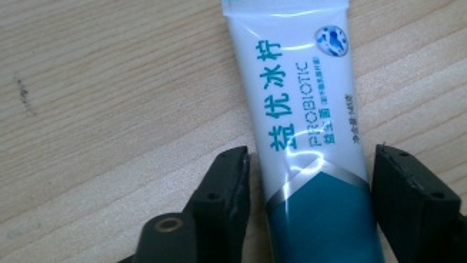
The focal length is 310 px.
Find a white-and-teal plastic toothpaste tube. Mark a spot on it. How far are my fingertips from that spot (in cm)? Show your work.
Where the fingertips would meet: at (308, 170), depth ≈ 11.2 cm
White-and-teal plastic toothpaste tube: at (313, 146), depth ≈ 9.5 cm
Ahead = object depth - fingertip depth = 9.5 - 11.2 = -1.7 cm
Right of the fingertips ≈ 0.0 cm
Down from the fingertips ≈ -0.8 cm
Straight-line distance = sqrt(ahead^2 + right^2 + down^2) = sqrt((-1.7)^2 + 0.0^2 + (-0.8)^2) = 1.9 cm
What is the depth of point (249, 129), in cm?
11.3
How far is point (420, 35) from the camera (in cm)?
11.7
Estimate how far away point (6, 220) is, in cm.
11.0
